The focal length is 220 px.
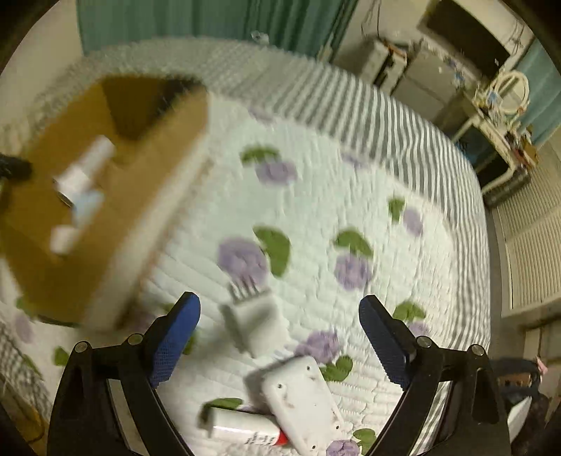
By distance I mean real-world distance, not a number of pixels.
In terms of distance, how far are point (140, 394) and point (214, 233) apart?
170 millimetres

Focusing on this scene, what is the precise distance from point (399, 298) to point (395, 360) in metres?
0.171

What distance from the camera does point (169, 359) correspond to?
0.072 m

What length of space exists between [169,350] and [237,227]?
0.475 feet

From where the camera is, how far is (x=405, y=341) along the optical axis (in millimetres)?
68

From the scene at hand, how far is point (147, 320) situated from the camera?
0.169 m

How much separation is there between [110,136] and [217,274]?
25.7 cm

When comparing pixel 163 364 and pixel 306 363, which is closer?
pixel 163 364

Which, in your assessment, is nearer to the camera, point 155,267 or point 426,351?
point 426,351

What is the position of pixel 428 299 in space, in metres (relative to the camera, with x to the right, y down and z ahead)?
(0.186, 0.082, 0.208)

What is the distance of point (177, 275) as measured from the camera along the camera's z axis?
7.43 inches

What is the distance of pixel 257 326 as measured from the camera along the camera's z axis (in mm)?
181

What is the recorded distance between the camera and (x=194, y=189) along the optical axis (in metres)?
0.210

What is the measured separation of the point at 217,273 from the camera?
195 millimetres

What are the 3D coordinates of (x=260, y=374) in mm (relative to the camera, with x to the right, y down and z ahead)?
(-15, 136, 174)

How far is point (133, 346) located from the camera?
6.3 centimetres

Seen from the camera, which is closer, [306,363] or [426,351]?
[426,351]

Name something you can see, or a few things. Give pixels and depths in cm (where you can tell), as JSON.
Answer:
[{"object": "white plug adapter", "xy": [254, 324], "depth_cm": 18.1}, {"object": "red-and-white tube", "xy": [245, 430]}, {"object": "box", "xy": [105, 210]}]
